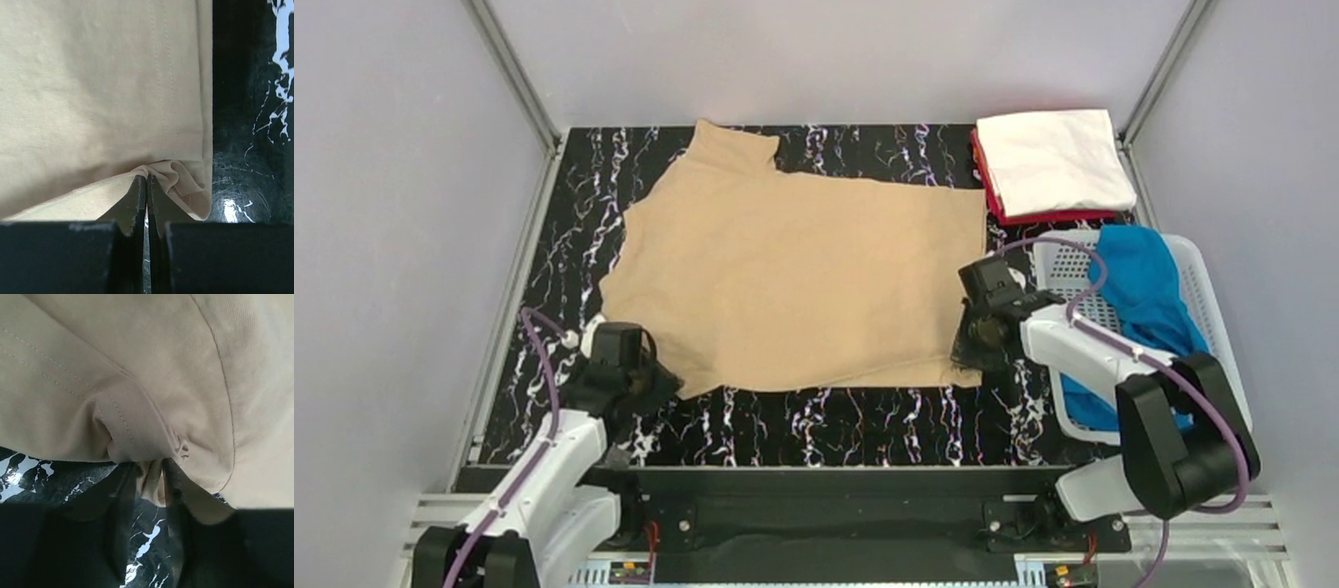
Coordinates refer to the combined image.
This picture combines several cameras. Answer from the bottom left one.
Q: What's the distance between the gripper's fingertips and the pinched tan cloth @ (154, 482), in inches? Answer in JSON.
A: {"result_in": 0.4}
